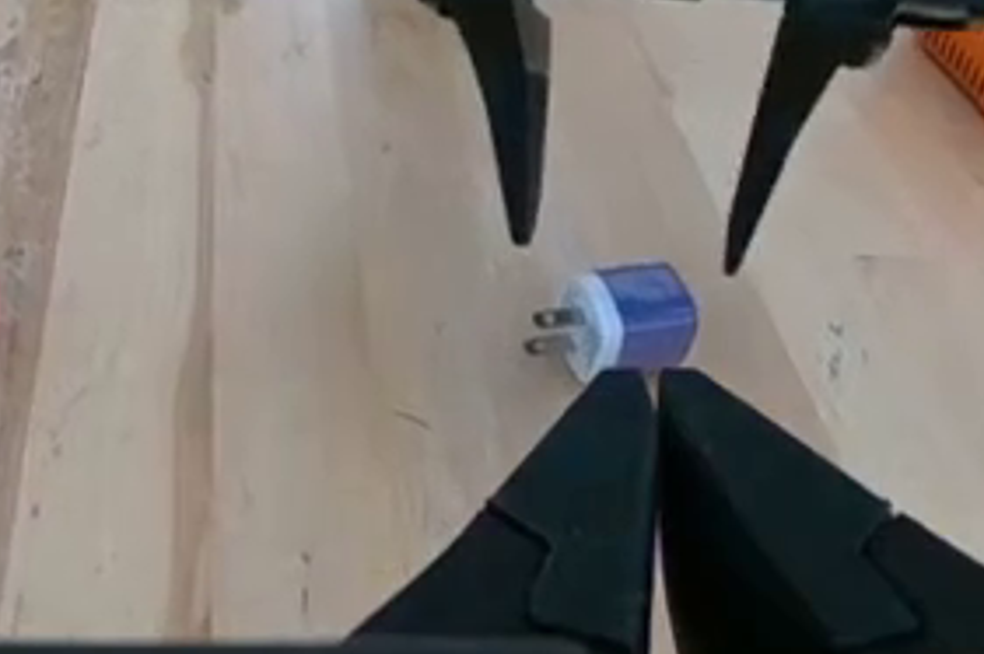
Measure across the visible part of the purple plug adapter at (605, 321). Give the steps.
Physical span ~ 5.4 cm
Opposite edges: (532, 332), (695, 309)
Span in pixels = sqrt((695 - 532)**2 + (332 - 309)**2) = 165 px
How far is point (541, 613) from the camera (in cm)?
6.1
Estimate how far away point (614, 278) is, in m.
0.347
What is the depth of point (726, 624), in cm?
7.8
